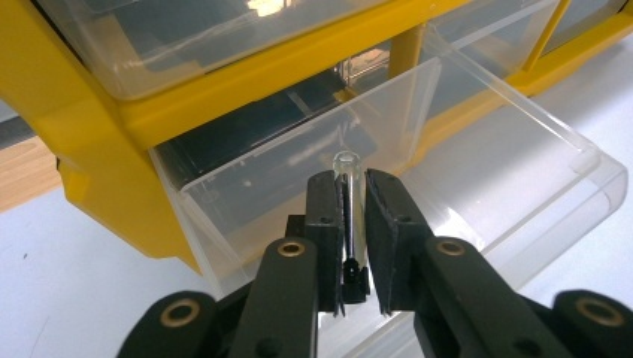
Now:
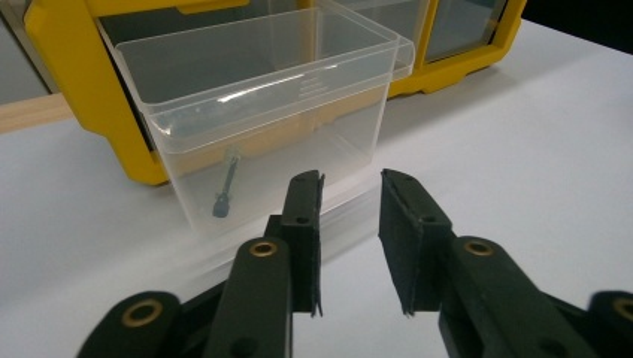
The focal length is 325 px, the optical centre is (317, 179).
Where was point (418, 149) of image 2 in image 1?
[533, 193]
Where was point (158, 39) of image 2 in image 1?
[234, 162]
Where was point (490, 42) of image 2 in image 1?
[621, 9]
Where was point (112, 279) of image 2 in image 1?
out of view
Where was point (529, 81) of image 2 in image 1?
out of view
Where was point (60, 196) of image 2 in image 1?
[128, 282]
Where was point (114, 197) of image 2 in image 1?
[185, 283]
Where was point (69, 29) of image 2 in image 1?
[120, 182]
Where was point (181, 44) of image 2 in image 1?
[260, 152]
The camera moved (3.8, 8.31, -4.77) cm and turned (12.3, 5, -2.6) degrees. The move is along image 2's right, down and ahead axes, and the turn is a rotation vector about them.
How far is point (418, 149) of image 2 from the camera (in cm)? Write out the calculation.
In image 1: (533, 193)
Lens distortion: small
Corrected for the turn = (533, 193) rotated by (-12.3, -5, 2.6) degrees = (498, 271)
Disparity in y = 271 − 149 = 122 px
Pixels from centre = 271 − 179 = 92 px
Depth = (focal length × move down − pixels from centre × move ahead) / disparity = (325 × 8.31 − 92 × (-4.77)) / 122 = (2700.75 − (-438.84)) / 122 = 3139.59 / 122 = 25.7 cm
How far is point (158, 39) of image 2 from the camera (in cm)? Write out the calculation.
In image 1: (234, 162)
Lens distortion: small
Corrected for the turn = (234, 162) rotated by (-12.3, -5, 2.6) degrees = (201, 228)
Disparity in y = 228 − 39 = 189 px
Pixels from centre = 228 − 179 = 49 px
Depth = (focal length × move down − pixels from centre × move ahead) / disparity = (325 × 8.31 − 49 × (-4.77)) / 189 = (2700.75 − (-233.73)) / 189 = 2934.48 / 189 = 15.5 cm
